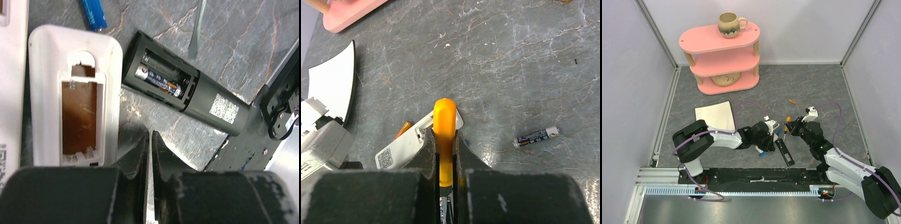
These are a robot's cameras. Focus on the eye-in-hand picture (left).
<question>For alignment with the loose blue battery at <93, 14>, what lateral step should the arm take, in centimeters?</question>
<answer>Roughly 3.2 cm to the left.</answer>
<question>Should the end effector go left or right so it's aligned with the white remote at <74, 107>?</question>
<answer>That's left.</answer>
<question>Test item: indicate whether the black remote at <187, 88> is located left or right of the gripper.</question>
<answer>I'm going with right.</answer>
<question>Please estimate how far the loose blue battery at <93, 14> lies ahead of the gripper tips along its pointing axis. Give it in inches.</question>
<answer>Something like 1.2 in.</answer>
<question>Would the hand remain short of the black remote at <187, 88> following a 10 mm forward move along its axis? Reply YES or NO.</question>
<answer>YES</answer>
